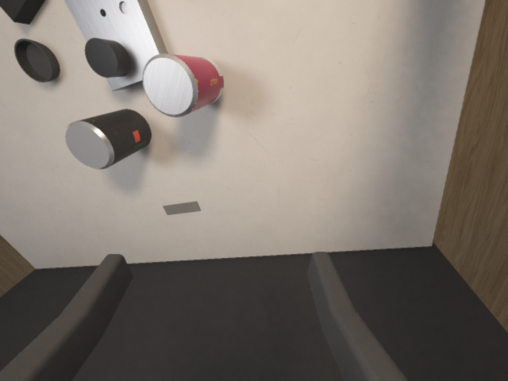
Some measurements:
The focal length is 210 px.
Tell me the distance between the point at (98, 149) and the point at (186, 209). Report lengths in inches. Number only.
8.4
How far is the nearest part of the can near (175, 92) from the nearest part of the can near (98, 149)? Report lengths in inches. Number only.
4.0
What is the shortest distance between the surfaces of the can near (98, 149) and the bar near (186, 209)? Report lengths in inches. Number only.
5.4
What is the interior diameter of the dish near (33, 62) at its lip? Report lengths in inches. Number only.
2.2
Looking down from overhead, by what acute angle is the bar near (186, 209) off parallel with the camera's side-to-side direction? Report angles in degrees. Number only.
14
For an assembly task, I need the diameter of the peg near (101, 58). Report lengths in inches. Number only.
1.9
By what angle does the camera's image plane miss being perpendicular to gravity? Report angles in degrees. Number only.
31
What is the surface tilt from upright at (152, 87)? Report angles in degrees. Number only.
90
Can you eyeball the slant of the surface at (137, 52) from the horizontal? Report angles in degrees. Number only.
0
